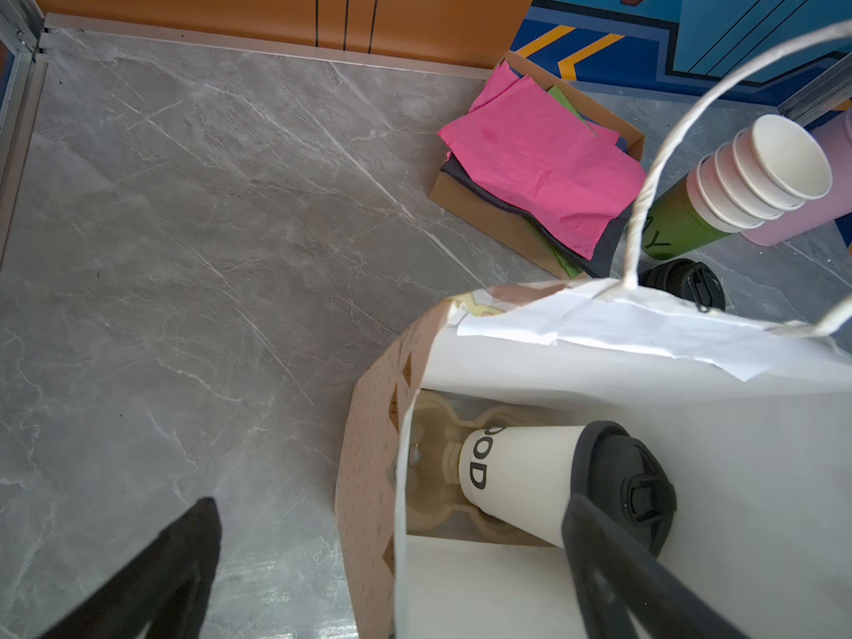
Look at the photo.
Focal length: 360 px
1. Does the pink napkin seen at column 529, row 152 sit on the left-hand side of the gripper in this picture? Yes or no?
No.
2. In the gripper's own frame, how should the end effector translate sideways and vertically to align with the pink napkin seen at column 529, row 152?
Right 168 mm and up 57 mm.
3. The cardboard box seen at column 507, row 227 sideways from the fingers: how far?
Right 135 mm.
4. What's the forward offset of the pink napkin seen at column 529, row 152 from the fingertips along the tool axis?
400 mm.
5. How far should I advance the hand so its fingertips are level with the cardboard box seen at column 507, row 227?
342 mm.
